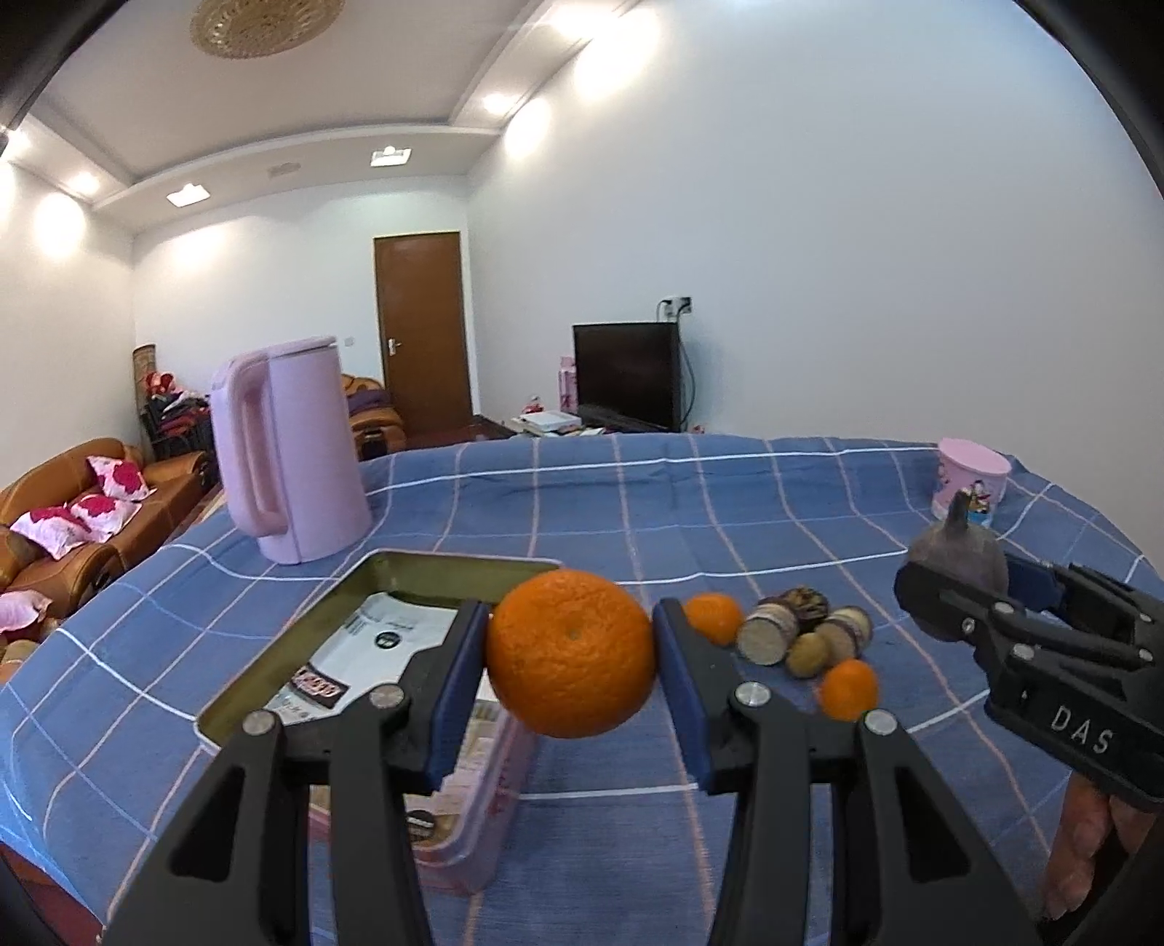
> To shrink the gap between the pink kettle at (289, 464) and the orange at (567, 642), which way in the picture should the pink kettle at (289, 464) be slid, left or right?
right
> To describe the pink kettle at (289, 464) compared to the orange at (567, 642) in real life, which word is accurate, bigger or smaller?
bigger
> Looking from the camera, where would a wedge on the pink kettle at (289, 464) stop it from drifting sideways into the orange at (567, 642), right or left?
right
